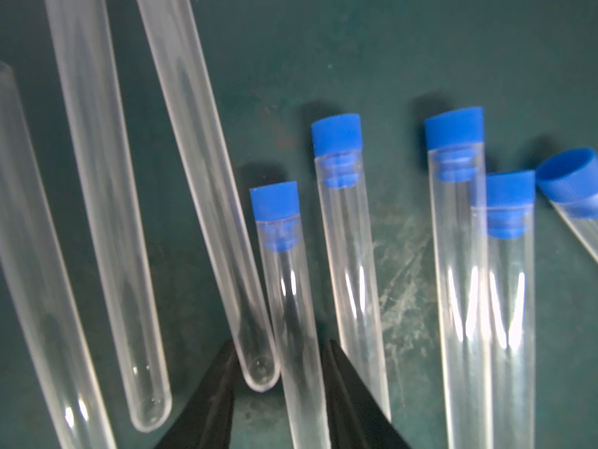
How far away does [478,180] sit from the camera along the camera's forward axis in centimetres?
8.4

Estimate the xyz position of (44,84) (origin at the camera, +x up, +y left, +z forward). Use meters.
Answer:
(0.042, 0.081, 0.073)

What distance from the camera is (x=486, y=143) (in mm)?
89

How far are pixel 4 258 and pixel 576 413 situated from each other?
0.717 ft

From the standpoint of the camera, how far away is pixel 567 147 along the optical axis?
0.303ft

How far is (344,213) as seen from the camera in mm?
87

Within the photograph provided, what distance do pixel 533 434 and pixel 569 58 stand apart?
0.130m

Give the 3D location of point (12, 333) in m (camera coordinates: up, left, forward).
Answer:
(-0.037, 0.103, 0.083)

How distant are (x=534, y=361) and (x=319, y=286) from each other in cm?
8.7

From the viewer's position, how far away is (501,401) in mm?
102

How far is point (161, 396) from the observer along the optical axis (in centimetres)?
9.1

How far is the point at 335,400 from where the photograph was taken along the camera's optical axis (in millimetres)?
83

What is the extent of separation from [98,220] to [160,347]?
0.047 meters

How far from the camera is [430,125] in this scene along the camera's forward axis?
0.084m

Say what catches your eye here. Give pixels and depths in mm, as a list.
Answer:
- bare tube (232, 272): 84 mm
